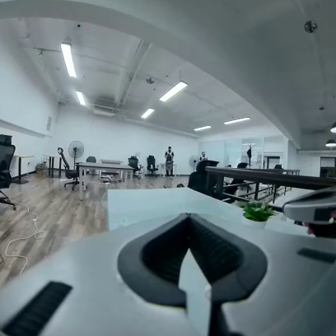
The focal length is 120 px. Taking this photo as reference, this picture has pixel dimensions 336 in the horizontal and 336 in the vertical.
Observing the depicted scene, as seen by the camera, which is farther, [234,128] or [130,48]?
[234,128]

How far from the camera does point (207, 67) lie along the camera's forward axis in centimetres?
111.8

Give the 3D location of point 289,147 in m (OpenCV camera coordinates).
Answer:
(5.010, -0.713, 3.652)

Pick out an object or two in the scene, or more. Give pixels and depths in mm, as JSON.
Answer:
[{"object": "plant", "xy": [258, 211], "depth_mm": 384}, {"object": "table", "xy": [143, 204], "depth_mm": 797}]

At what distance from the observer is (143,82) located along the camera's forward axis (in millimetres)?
3729

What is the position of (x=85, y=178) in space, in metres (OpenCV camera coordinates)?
(-2.201, 0.332, 3.117)

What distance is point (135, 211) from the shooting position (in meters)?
0.677

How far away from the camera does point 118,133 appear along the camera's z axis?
5.787 meters

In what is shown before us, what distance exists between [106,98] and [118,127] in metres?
1.453

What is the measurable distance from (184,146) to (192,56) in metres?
5.380

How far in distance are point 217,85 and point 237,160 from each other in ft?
11.070

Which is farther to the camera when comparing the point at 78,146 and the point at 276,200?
the point at 78,146

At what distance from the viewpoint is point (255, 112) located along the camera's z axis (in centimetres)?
457.5

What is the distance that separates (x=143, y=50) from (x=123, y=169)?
9.322 feet

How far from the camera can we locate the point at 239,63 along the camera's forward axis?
1063mm

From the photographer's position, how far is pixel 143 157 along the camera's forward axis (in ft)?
20.994

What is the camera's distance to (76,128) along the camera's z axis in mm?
4823

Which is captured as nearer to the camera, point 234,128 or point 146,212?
point 146,212
